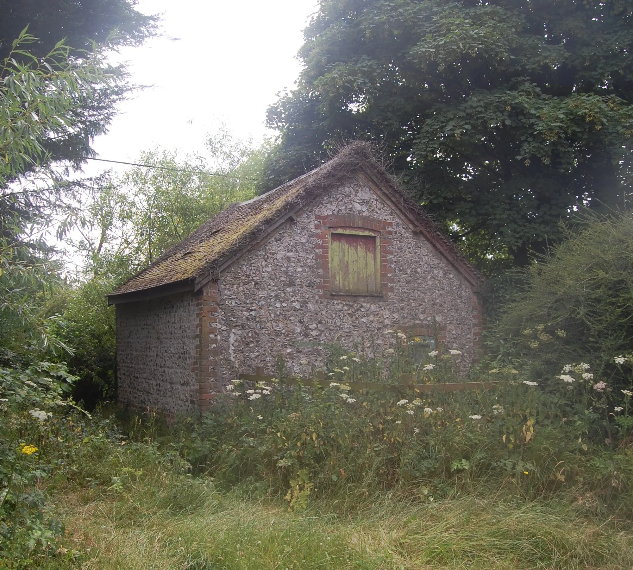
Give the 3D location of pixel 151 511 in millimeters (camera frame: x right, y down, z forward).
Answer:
(-1650, 2267, 5883)

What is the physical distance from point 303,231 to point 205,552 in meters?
7.58

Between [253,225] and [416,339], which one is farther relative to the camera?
[253,225]

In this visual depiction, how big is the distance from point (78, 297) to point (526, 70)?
1651 cm

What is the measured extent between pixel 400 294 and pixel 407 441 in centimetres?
592

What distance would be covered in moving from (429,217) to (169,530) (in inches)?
370

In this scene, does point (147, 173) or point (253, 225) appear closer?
point (253, 225)

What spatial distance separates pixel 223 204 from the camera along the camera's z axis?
26547mm

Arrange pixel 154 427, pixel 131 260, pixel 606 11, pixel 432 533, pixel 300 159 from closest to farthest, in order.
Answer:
pixel 432 533, pixel 154 427, pixel 606 11, pixel 300 159, pixel 131 260

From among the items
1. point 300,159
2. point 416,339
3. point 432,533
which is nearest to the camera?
point 432,533

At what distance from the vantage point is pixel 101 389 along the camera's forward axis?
53.7ft

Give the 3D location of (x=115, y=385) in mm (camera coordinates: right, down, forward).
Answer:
(-5326, 2665, 15609)

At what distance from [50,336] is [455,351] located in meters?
5.35

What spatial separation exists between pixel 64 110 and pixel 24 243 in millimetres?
1876

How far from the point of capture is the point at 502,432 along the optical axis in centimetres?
681

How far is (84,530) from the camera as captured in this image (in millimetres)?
5160

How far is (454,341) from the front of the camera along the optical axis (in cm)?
1299

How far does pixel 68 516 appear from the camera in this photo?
5535mm

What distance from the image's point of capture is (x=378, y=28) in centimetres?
1661

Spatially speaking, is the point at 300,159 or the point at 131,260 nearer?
the point at 300,159

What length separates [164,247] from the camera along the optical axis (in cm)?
2527

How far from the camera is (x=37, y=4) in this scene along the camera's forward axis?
36.1 ft

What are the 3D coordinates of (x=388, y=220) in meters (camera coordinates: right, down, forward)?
(1.54, -1.38, 12.55)
